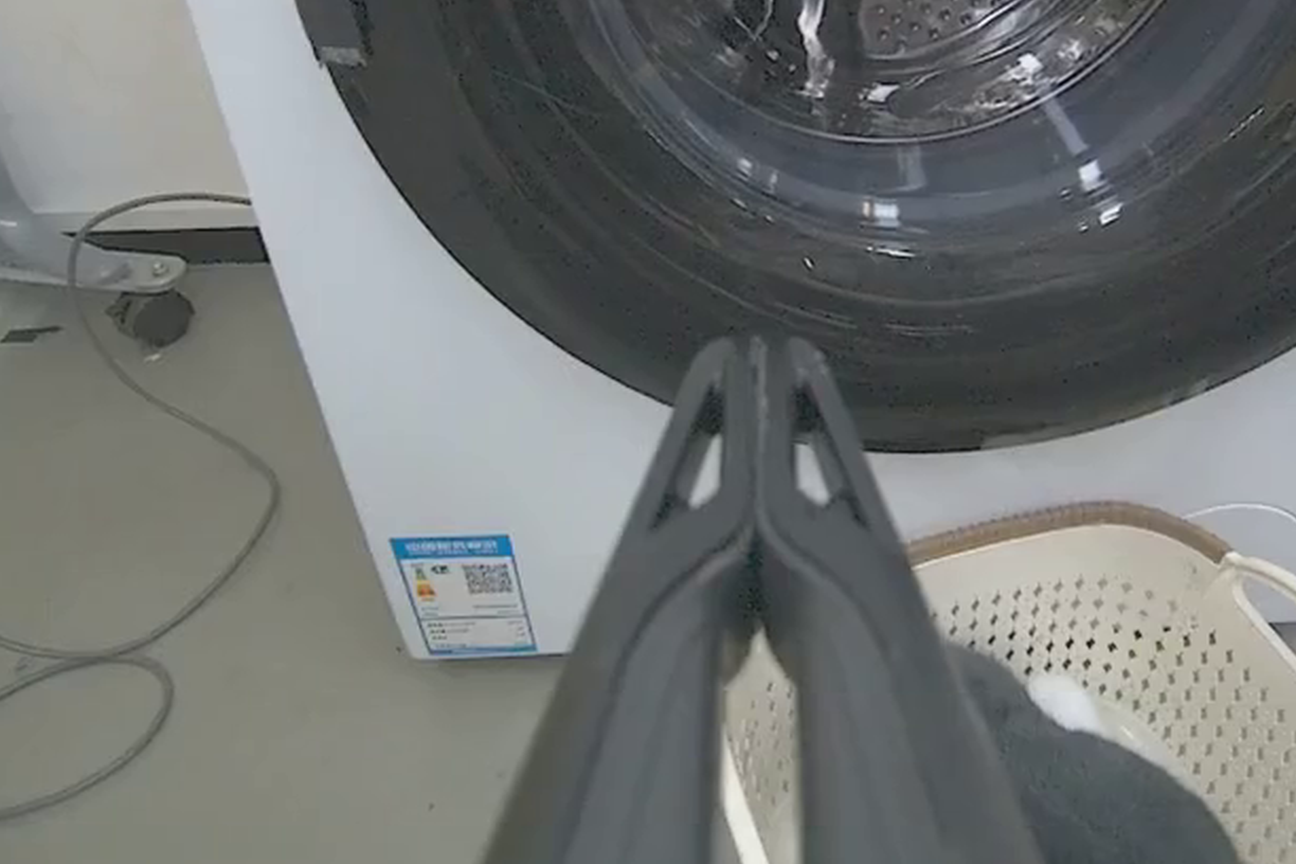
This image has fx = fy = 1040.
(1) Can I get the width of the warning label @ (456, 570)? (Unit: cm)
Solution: 6.8cm
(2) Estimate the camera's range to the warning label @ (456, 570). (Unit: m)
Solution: 0.606m
